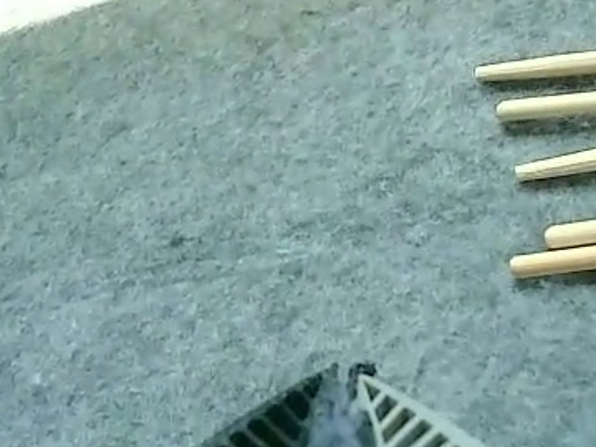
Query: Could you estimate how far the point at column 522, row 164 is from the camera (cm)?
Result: approx. 19.9 centimeters
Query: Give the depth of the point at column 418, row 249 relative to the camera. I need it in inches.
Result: approx. 7.9 inches
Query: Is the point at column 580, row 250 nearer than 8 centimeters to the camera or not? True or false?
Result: false
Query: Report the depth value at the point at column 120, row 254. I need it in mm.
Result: approx. 256 millimeters
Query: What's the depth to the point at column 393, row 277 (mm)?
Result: approx. 201 millimeters
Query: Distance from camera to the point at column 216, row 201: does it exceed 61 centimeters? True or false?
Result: false
